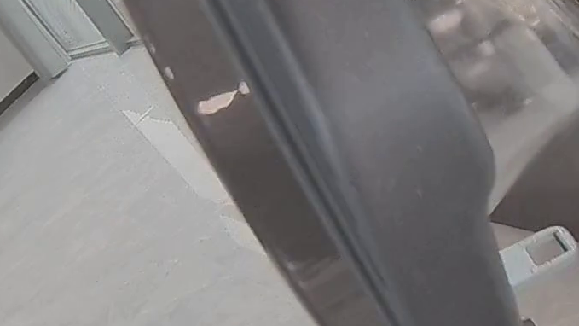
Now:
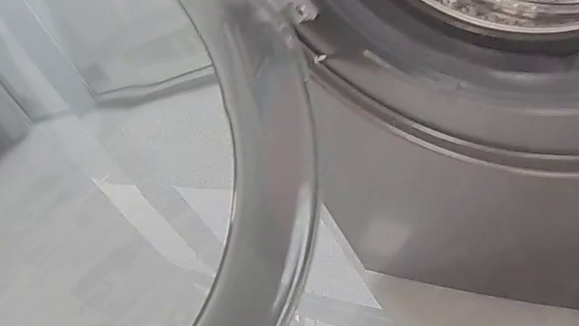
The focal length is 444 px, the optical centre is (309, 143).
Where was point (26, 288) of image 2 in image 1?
[76, 209]
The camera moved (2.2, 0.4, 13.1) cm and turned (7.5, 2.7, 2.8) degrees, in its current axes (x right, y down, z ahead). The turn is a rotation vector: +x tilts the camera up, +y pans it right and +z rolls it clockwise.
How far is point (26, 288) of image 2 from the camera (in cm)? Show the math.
Same point in image 1: (76, 209)
Lens distortion: too large to triangulate
Estimated depth ≈ 112.0 cm
